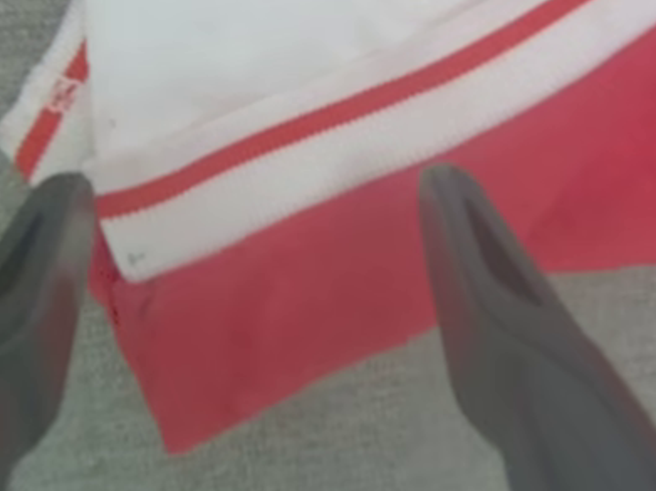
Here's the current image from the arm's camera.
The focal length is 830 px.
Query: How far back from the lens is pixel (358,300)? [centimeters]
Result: Estimated at 14.1 cm.
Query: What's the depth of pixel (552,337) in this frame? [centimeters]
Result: 7.9 cm, roughly.
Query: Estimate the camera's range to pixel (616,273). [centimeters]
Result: The camera is 16.3 cm from pixel (616,273).
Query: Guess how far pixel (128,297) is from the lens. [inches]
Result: It's about 5.0 in away.
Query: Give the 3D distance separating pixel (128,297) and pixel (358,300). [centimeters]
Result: They're about 3.8 cm apart.
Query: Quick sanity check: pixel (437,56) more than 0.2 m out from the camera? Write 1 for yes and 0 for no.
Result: 0
